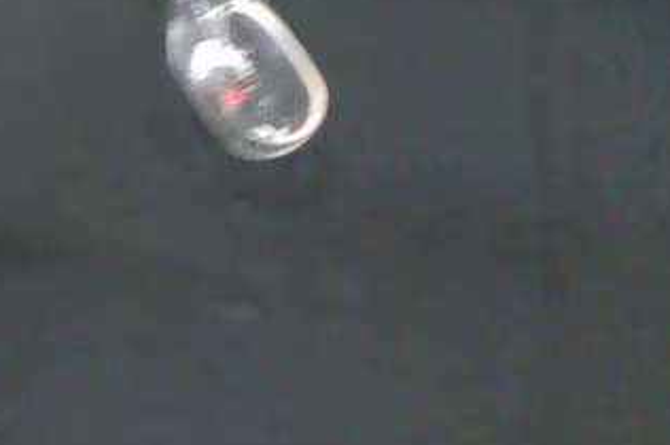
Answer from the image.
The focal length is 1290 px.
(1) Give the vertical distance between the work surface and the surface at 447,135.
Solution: about 0.00 metres
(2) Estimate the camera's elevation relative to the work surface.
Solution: about 0.32 metres
